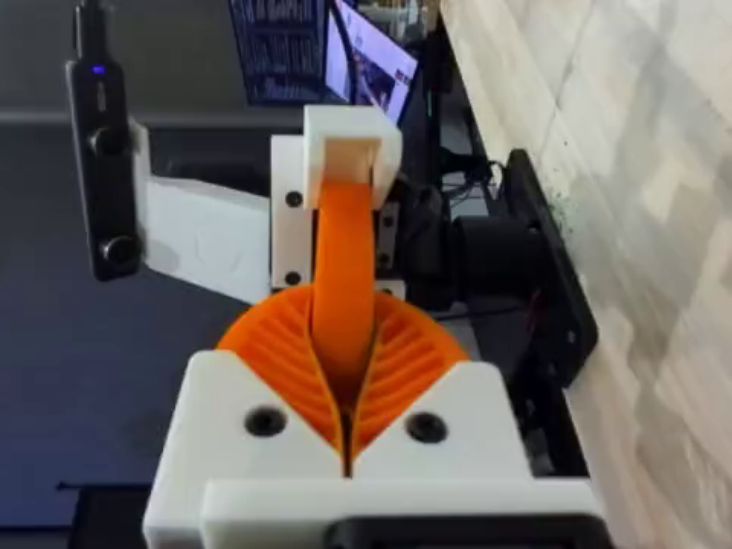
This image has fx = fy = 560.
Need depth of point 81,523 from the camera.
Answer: Approximately 163.9 cm.
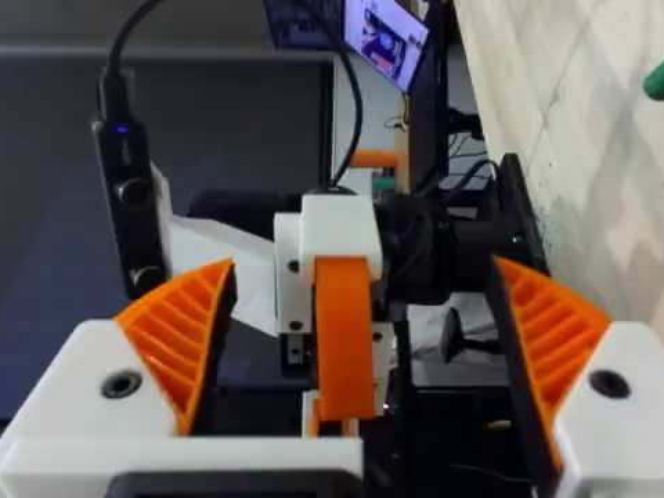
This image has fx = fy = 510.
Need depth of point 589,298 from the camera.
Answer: Approximately 32.7 cm.
